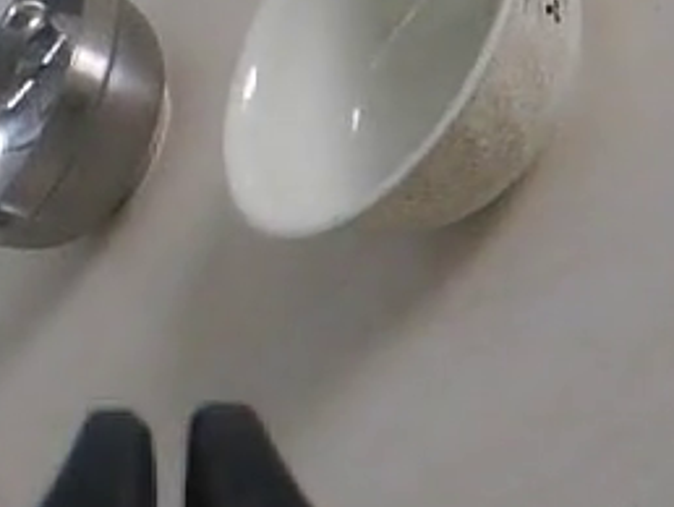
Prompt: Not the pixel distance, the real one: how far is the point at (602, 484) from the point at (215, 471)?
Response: Approximately 219 mm

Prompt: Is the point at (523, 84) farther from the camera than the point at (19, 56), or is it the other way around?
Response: The point at (19, 56)

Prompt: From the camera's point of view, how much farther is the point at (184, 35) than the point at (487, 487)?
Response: Approximately 264 mm

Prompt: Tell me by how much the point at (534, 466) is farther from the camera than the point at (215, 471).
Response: Approximately 223 mm

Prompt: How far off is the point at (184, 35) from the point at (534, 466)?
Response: Approximately 336 mm

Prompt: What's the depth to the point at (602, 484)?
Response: Approximately 308 mm

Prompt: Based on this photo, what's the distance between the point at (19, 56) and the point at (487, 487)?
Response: Approximately 372 mm

